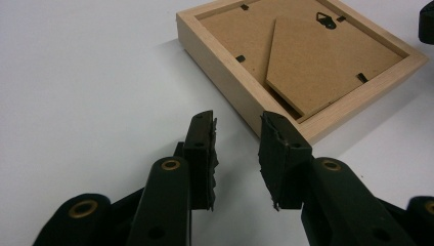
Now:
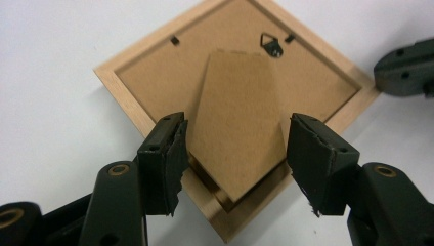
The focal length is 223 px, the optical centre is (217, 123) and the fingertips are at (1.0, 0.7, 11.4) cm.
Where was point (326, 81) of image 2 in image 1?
[375, 49]
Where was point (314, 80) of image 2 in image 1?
[365, 47]
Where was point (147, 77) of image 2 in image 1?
[221, 26]
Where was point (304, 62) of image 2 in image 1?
[355, 34]
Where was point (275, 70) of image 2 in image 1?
[331, 36]
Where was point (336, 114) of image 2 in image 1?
[386, 70]
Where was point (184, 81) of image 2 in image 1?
[253, 33]
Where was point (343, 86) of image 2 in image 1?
[391, 54]
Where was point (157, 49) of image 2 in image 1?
[228, 10]
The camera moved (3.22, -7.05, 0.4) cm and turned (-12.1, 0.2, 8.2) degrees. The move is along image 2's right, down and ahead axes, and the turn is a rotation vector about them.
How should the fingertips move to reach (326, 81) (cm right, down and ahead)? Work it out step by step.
In image 1: (375, 49)
Lens distortion: small
Corrected for the turn = (375, 49) rotated by (12.1, -0.2, -8.2) degrees = (375, -33)
Disparity in y = -33 − 81 = -114 px
Pixels from centre = -33 − 123 = -156 px
Depth = (focal length × move down − pixels from centre × move ahead) ÷ disparity = (223 × (-7.05) − (-156) × 0.4) ÷ (-114) = (-1572.15 − (-62.4)) ÷ (-114) = -1509.75 ÷ (-114) = 13.2 cm
Right of the camera = (x − centre x) × depth ÷ focal length = (326 − 217) × 13.2 ÷ 223 = 6.5 cm
Down from the camera = (y − centre y) × depth ÷ focal length = (81 − 123) × 13.2 ÷ 223 = -2.5 cm
From the fingertips = (right, down, depth) − fingertips = (6.5, -2.5, 13.2) − (1.0, 0.7, 11.4) = (5.5, -3.2, 1.8) cm
Between the fingers? no
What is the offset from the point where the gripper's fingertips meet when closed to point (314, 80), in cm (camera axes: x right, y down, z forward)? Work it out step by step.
In image 1: (365, 47)
Lens distortion: small
Corrected for the turn = (365, 47) rotated by (12.1, -0.2, -8.2) degrees = (363, -34)
Disparity in y = -34 − 80 = -114 px
Pixels from centre = -34 − 123 = -157 px
Depth = (focal length × move down − pixels from centre × move ahead) ÷ disparity = (223 × (-7.05) − (-157) × 0.4) ÷ (-114) = (-1572.15 − (-62.8)) ÷ (-114) = -1509.35 ÷ (-114) = 13.2 cm
Right of the camera = (x − centre x) × depth ÷ focal length = (314 − 217) × 13.2 ÷ 223 = 5.7 cm
Down from the camera = (y − centre y) × depth ÷ focal length = (80 − 123) × 13.2 ÷ 223 = -2.5 cm
From the fingertips = (right, down, depth) − fingertips = (5.7, -2.5, 13.2) − (1.0, 0.7, 11.4) = (4.7, -3.2, 1.8) cm
Between the fingers? no
